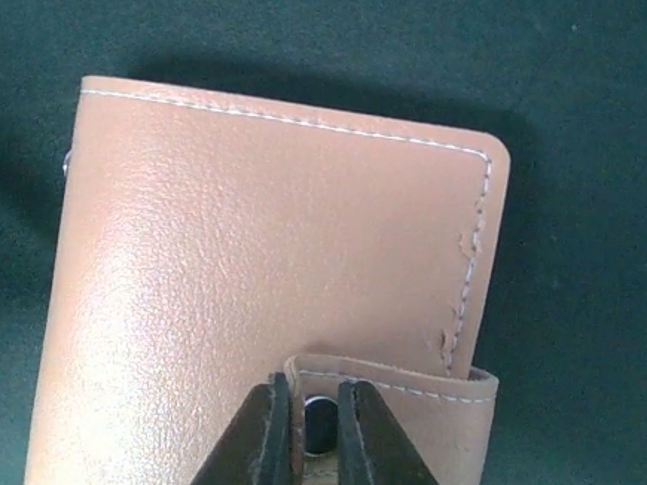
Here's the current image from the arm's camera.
Operator: In this picture, how far from the camera is the point at (341, 265)? (in m) Round it. Digits only.
Robot: 0.10
Operator: In this picture, how far from the camera is the card holder seen at (243, 255)? (in m) Round it. Digits only.
Robot: 0.10
Operator: In this picture, how far from the camera is the point at (292, 455)? (in m) Round it. Digits only.
Robot: 0.09
Operator: In this picture, how far from the camera is the point at (146, 275)? (in m) Round it. Digits only.
Robot: 0.10
Operator: In this picture, how far from the camera is the point at (336, 441)? (in m) Round it. Digits only.
Robot: 0.09
Operator: In this picture, how far from the camera is the point at (354, 331)? (in m) Round it. Digits only.
Robot: 0.10
